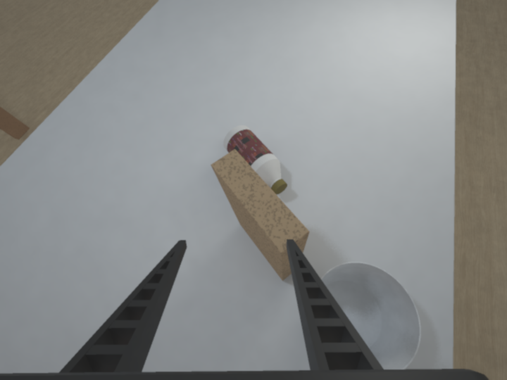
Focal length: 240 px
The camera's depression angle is 62°.
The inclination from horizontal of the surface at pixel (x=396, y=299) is 83°.
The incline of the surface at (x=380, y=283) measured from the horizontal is 82°.
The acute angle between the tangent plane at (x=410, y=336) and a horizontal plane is 87°.
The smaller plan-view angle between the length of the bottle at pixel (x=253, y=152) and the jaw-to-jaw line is 56°.
